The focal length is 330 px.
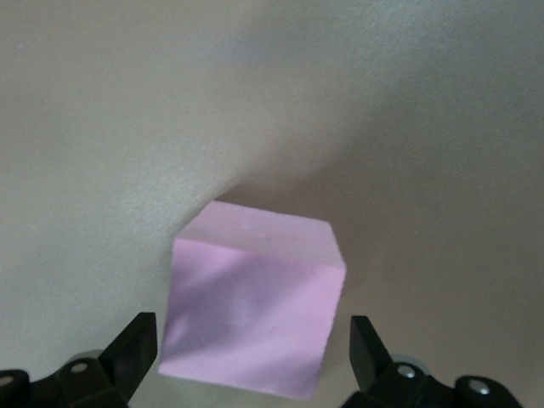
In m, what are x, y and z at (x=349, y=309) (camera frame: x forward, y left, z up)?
(0.188, -0.043, -0.059)

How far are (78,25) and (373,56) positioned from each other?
14.1cm

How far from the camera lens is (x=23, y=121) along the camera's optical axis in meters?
0.17

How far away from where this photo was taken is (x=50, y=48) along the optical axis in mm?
159

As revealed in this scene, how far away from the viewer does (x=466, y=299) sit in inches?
7.25

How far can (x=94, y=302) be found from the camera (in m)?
0.19

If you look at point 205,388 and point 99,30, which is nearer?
point 99,30

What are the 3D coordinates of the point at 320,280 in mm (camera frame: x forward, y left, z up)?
(120, -16, -26)

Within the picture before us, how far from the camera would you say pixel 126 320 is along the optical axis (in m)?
0.20

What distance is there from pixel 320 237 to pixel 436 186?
0.07 meters

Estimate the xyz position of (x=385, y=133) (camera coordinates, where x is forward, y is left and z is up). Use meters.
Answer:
(0.163, -0.055, 0.037)

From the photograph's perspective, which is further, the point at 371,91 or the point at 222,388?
the point at 222,388

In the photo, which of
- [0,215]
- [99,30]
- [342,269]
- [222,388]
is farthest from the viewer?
[222,388]

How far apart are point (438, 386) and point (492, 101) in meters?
0.13

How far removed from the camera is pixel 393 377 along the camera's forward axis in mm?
102

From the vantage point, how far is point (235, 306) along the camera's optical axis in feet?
0.41

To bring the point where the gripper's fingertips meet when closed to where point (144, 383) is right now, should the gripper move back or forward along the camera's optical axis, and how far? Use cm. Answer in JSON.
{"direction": "forward", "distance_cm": 4.3}

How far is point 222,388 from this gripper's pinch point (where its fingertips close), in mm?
71

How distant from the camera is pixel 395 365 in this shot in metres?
0.11

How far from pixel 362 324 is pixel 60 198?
167 millimetres

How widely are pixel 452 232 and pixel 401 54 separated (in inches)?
3.72

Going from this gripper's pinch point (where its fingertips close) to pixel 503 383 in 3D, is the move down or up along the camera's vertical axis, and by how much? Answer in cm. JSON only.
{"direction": "down", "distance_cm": 4.4}

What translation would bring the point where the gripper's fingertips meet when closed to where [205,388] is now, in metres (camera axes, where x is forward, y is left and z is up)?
(0.042, 0.033, -0.052)

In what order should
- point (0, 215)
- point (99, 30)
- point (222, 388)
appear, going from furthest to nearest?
point (222, 388) → point (0, 215) → point (99, 30)

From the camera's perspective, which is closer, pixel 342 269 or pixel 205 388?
pixel 342 269

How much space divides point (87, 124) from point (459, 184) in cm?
19.3

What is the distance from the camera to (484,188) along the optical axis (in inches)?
6.64
